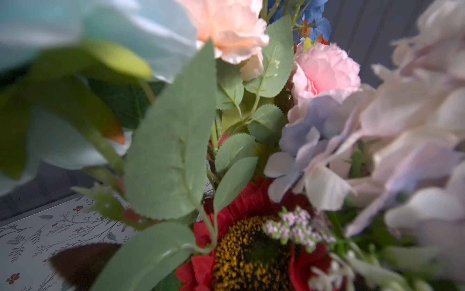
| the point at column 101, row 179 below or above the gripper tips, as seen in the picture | above |
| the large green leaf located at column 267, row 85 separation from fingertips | 3.9 in |
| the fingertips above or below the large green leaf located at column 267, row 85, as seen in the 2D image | below |
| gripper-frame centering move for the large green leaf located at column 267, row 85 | right 1.1 in / up 2.8 in |
